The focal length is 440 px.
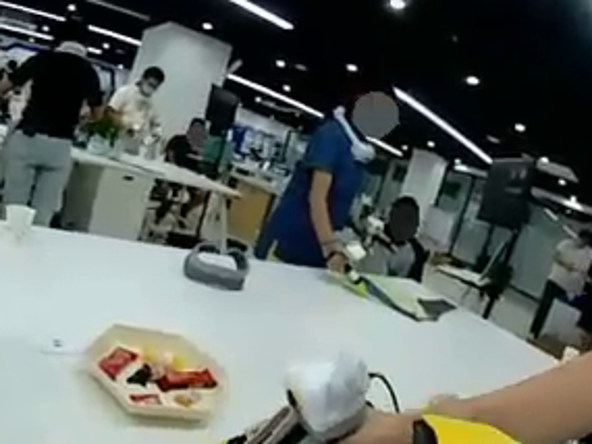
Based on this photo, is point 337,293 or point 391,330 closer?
point 391,330

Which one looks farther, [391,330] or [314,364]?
[391,330]

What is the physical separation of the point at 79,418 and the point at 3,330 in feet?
0.695

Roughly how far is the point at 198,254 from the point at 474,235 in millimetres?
5169

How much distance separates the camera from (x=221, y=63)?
5.404 m

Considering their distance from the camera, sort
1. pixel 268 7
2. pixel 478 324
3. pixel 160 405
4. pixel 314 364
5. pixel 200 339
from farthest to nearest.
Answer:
pixel 268 7 > pixel 478 324 > pixel 200 339 > pixel 160 405 > pixel 314 364

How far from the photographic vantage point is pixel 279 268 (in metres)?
1.542

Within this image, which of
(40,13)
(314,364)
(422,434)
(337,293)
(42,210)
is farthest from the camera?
(40,13)

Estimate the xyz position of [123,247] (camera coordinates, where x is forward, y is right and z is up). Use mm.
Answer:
(1133, -468, -72)

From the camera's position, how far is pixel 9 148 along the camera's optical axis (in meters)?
2.038

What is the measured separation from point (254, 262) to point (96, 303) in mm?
774

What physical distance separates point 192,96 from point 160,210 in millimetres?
1869

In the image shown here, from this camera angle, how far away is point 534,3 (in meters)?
2.628

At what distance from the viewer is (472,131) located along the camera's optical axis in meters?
5.810

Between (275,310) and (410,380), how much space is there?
1.261ft

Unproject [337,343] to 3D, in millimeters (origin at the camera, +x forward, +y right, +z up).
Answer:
(1013, 106, -283)

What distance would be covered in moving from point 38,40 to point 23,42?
8.56 inches

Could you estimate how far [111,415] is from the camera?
471 mm

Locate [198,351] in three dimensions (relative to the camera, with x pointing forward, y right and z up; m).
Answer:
(0.666, -0.150, -0.208)

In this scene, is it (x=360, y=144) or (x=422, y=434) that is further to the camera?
(x=360, y=144)

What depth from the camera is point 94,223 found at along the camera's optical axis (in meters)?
2.832

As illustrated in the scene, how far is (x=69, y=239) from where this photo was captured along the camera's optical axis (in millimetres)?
1024

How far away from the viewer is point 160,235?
13.855 ft
